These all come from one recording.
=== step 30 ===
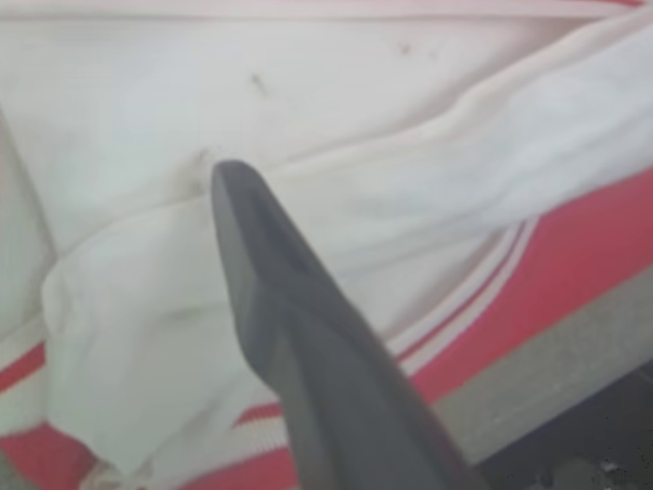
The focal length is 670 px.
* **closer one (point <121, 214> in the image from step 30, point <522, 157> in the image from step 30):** Point <121, 214> in the image from step 30
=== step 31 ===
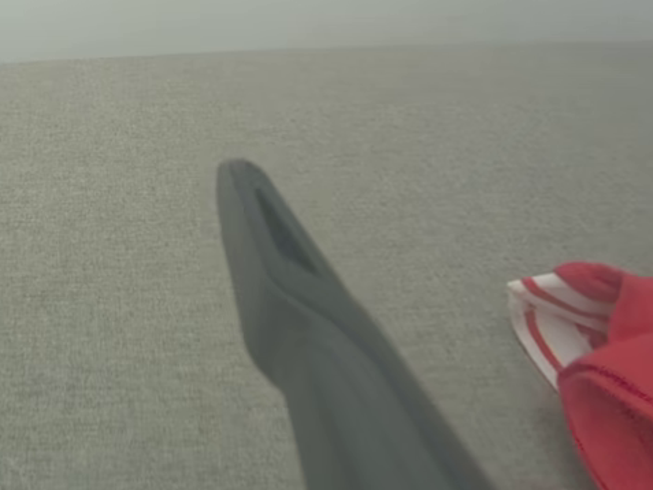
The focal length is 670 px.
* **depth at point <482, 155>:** 39 centimeters
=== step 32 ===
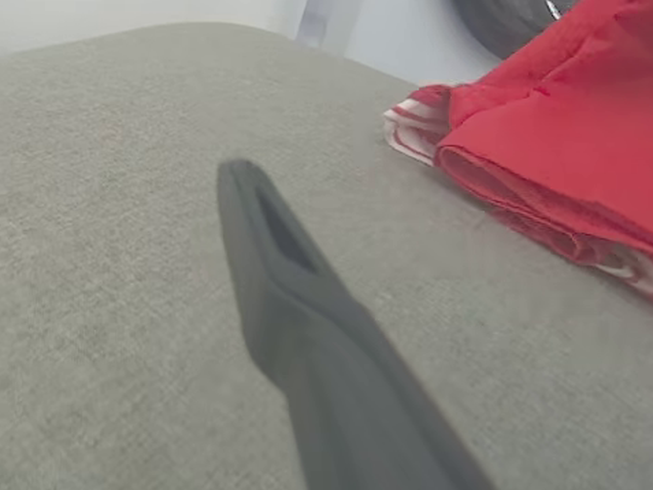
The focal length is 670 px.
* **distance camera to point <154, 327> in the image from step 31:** 26 centimeters
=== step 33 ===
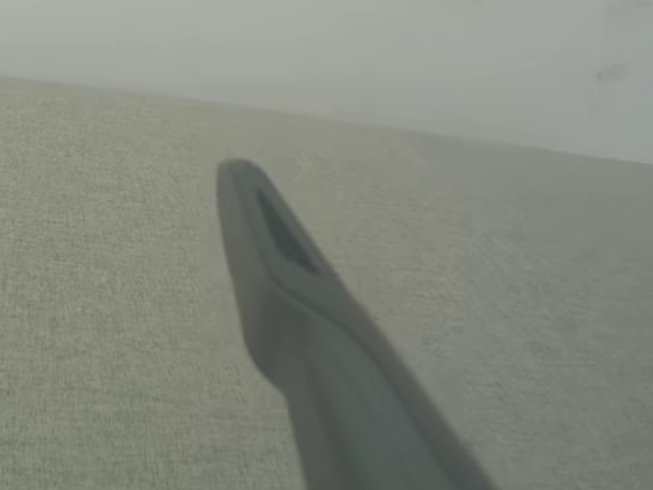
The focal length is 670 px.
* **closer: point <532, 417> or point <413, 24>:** Point <532, 417>
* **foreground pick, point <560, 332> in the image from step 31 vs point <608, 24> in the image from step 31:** Point <560, 332> in the image from step 31
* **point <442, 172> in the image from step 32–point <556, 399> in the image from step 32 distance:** 15 centimeters
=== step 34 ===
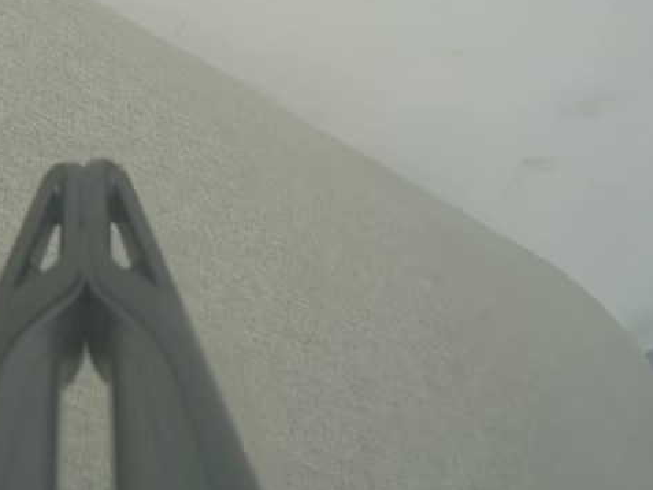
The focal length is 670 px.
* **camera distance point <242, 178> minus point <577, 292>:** -32 centimeters
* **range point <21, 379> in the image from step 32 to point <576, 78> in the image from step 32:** 32 centimeters
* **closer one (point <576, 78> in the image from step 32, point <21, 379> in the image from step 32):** Point <21, 379> in the image from step 32
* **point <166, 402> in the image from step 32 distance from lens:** 20 centimeters
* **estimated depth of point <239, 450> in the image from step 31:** 24 centimeters
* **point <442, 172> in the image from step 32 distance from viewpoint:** 39 centimeters
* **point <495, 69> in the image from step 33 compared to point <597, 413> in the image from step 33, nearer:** Point <597, 413> in the image from step 33
